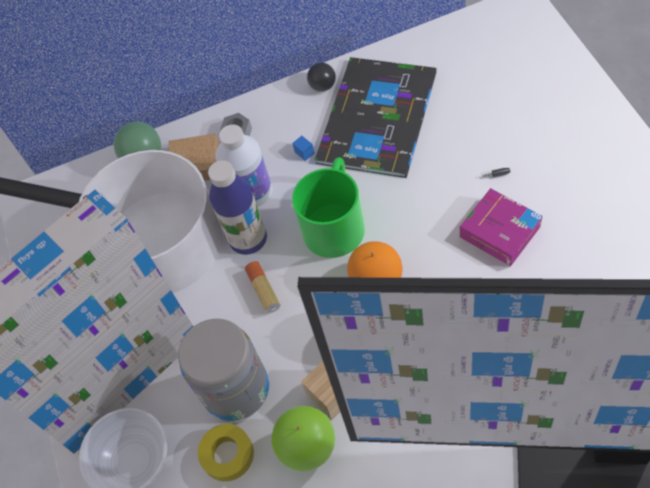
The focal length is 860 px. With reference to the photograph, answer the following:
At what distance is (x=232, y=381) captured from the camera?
0.95m

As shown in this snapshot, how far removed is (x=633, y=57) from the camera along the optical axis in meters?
2.00

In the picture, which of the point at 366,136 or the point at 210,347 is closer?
the point at 210,347

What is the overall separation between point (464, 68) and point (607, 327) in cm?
70.8

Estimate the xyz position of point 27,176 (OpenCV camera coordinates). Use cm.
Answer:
(-70.9, -16.0, 205.9)

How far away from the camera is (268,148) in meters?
1.24

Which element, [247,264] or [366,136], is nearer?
[247,264]

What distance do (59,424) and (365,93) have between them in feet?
2.02

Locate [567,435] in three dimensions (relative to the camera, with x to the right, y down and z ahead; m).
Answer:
(0.237, 0.187, 0.845)

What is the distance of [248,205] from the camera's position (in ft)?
3.51

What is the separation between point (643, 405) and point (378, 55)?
28.14 inches

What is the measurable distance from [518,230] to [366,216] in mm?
202

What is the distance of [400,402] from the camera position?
2.628 feet

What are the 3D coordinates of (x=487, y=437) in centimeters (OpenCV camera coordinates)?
(16.4, 19.4, 86.9)

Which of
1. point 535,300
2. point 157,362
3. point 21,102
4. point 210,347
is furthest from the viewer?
point 21,102

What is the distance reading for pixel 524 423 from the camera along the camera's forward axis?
825mm

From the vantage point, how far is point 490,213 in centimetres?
110.2

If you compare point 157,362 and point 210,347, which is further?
point 157,362

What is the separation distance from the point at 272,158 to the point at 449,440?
0.51 meters

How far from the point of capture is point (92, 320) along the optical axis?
35.90 inches

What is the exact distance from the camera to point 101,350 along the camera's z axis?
3.141 ft

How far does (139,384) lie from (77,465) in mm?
118

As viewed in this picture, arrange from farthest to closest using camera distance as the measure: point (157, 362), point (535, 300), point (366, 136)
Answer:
1. point (366, 136)
2. point (157, 362)
3. point (535, 300)
